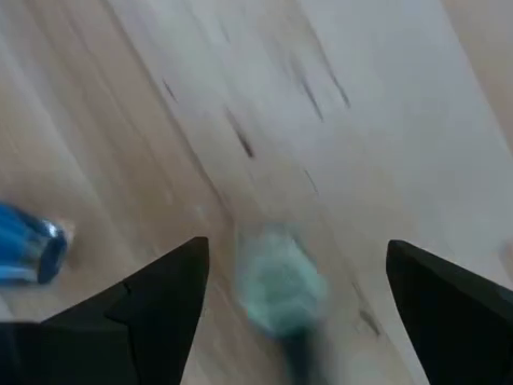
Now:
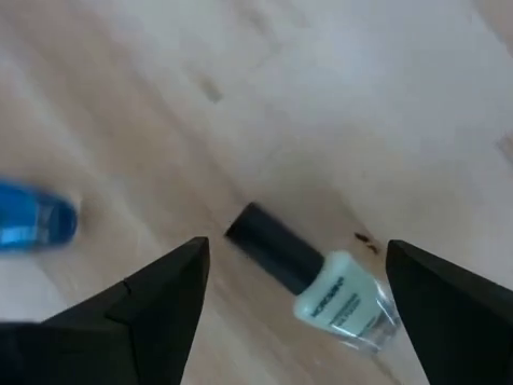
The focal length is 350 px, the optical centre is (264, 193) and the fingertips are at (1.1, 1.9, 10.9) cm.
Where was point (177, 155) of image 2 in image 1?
[195, 203]
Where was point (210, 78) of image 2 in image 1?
[246, 135]
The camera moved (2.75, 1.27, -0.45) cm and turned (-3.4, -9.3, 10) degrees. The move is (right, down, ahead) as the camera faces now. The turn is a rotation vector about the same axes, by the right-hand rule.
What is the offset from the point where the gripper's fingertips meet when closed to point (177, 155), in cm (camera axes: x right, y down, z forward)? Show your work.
Same point in image 1: (195, 203)
Lens distortion: small
Corrected for the turn = (195, 203) rotated by (3.4, 9.3, -10) degrees = (253, 189)
Shift in x = 253 - 177 = 76 px
Pixels from centre = 253 - 264 = -11 px
Depth = (focal length × move right - pixels from centre × move ahead) / shift = (350 × 2.75 - (-11) × (-0.45)) / 76 = (962.5 - 4.95) / 76 = 957.55 / 76 = 12.6 cm
Right of the camera = (x - centre x) × depth / focal length = (177 - 264) × 12.6 / 350 = -3.1 cm
Down from the camera = (y - centre y) × depth / focal length = (155 - 193) × 12.6 / 350 = -1.4 cm
Offset = (right, down, depth) - fingertips = (-3.1, -1.4, 12.6) - (1.1, 1.9, 10.9) = (-4.2, -3.3, 1.7) cm
Would closing now pinch that exact spot? no
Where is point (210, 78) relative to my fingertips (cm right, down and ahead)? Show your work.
Same point in image 1: (246, 135)
Lens distortion: small
Corrected for the turn = (246, 135) rotated by (3.4, 9.3, -10) degrees = (291, 112)
Shift in x = 291 - 210 = 81 px
Pixels from centre = 291 - 264 = 27 px
Depth = (focal length × move right - pixels from centre × move ahead) / shift = (350 × 2.75 - 27 × (-0.45)) / 81 = (962.5 - (-12.15)) / 81 = 974.65 / 81 = 12.0 cm
Right of the camera = (x - centre x) × depth / focal length = (210 - 264) × 12.0 / 350 = -1.9 cm
Down from the camera = (y - centre y) × depth / focal length = (78 - 193) × 12.0 / 350 = -3.9 cm
Offset = (right, down, depth) - fingertips = (-1.9, -3.9, 12.0) - (1.1, 1.9, 10.9) = (-3.0, -5.8, 1.1) cm
Would closing now pinch that exact spot? no
